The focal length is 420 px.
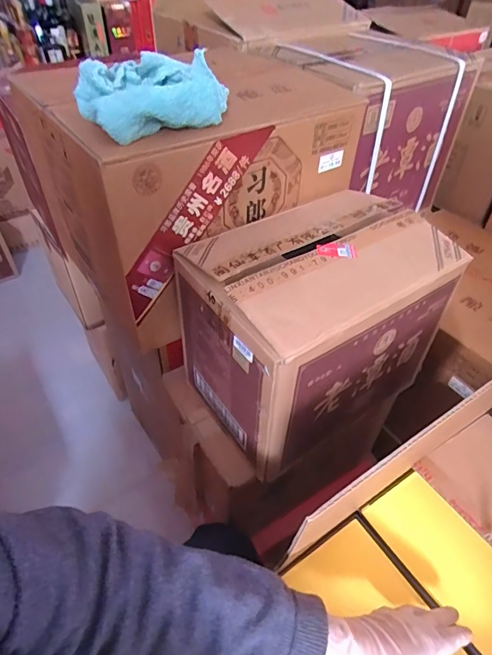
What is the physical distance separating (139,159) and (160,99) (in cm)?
6.6

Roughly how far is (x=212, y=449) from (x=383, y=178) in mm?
608

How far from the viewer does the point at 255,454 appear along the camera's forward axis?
57.6cm

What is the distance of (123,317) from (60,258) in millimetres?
535

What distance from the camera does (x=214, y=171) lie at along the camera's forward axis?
531mm

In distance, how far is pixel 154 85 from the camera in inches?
18.36

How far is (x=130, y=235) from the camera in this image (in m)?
0.536

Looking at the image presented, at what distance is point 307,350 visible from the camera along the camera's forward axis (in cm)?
43.0

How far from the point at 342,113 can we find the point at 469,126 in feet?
1.563

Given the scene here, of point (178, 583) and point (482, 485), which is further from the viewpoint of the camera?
point (482, 485)

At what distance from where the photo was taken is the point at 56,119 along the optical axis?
1.679 ft

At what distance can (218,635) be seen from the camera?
0.301m

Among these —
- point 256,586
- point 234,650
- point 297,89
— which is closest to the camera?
point 234,650

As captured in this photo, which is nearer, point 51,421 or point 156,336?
point 156,336

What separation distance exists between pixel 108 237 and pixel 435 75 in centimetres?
63.5

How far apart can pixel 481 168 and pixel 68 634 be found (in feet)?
3.536

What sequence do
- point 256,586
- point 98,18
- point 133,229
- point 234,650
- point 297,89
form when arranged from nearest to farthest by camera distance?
point 234,650
point 256,586
point 133,229
point 297,89
point 98,18

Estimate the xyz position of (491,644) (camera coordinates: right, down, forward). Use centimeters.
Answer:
(24.2, 31.3, 41.3)

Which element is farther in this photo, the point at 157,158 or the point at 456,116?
the point at 456,116

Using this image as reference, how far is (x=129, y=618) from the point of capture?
0.945 ft

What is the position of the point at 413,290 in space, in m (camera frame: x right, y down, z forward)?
(0.201, -0.045, 0.503)

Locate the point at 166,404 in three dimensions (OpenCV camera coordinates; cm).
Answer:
(-19.7, 19.1, 103.9)

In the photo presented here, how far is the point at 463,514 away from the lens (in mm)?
450
